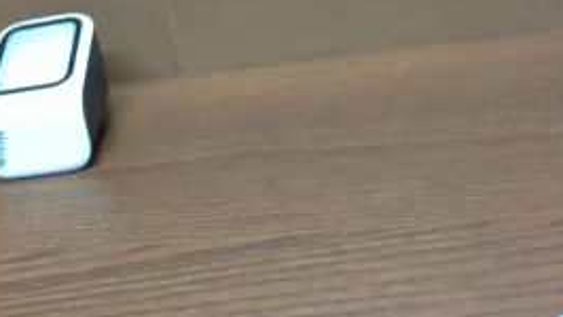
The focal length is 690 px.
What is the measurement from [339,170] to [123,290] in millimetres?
164

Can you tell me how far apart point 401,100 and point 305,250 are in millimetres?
187

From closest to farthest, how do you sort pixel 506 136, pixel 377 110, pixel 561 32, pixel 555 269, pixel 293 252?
pixel 555 269 < pixel 293 252 < pixel 506 136 < pixel 377 110 < pixel 561 32

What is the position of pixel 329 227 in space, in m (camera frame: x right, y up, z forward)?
(0.027, -0.040, 0.420)

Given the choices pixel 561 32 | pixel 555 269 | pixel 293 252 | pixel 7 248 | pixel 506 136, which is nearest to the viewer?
pixel 555 269

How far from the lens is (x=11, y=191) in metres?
0.51

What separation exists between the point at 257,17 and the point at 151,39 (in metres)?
0.10

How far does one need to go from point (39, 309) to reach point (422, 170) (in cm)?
25.1

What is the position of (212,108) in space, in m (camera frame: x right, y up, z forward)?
(-0.059, 0.042, 0.578)

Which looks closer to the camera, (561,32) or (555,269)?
(555,269)

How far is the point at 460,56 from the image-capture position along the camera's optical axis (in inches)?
23.42

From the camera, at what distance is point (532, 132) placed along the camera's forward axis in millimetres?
478

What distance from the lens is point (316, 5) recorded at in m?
0.61

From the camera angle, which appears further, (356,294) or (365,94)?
(365,94)

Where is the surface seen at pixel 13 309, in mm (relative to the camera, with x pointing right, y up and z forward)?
(-156, -88, 392)

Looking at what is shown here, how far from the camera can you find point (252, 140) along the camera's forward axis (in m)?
0.52

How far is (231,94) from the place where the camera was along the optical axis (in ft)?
1.96

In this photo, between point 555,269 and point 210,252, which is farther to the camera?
point 210,252

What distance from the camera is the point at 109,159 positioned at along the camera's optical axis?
53.1 centimetres

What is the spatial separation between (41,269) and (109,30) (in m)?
0.29

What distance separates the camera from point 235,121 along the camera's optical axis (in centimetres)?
55.2

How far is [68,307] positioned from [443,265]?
0.21 meters

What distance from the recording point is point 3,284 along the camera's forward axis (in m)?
0.41
